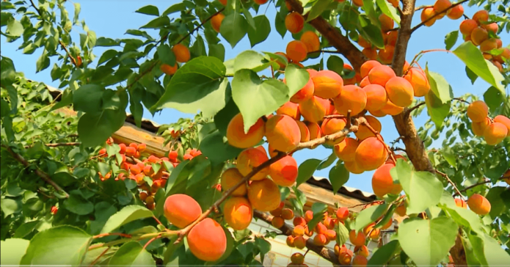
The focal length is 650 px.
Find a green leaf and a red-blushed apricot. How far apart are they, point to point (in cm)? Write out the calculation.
Green leaf: pixel (197, 88), depth: about 74.1 cm
Red-blushed apricot: pixel (208, 240), depth: about 69.0 cm
Gap in the image plane: about 16.6 cm
Depth gap = 74.1 - 69.0 = 5.1 cm
Total distance = sqrt(gap in the image plane^2 + depth gap^2) = sqrt(16.6^2 + 5.1^2) = 17.4 cm
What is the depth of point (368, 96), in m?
0.813
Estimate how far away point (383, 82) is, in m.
0.843
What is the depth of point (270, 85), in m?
0.716
